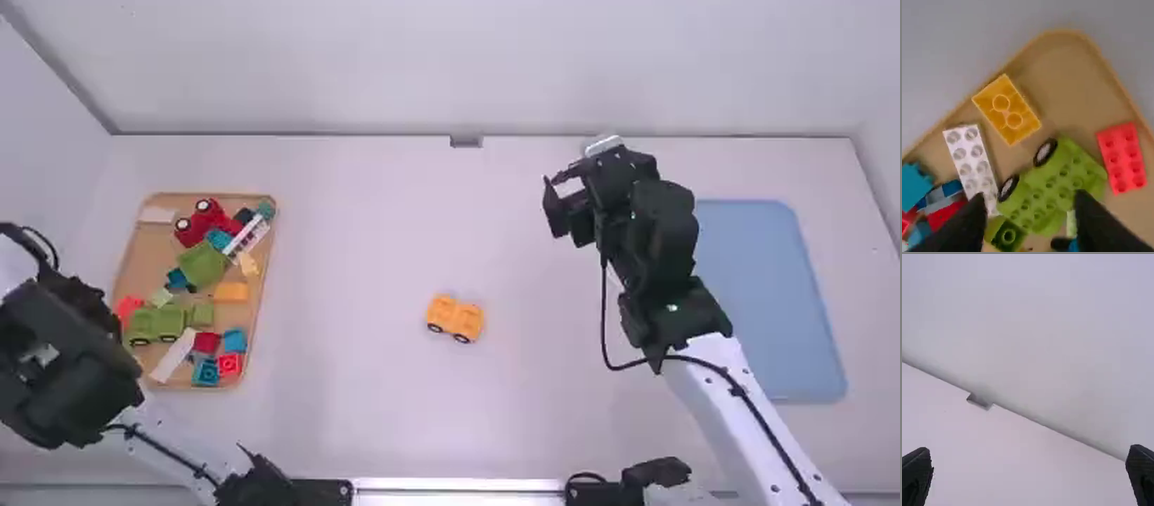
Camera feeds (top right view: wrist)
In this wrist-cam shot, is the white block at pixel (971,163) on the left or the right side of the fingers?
left
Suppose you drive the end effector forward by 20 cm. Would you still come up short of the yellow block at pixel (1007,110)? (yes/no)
No.
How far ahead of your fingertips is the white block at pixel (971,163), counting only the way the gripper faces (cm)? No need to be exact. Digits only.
9
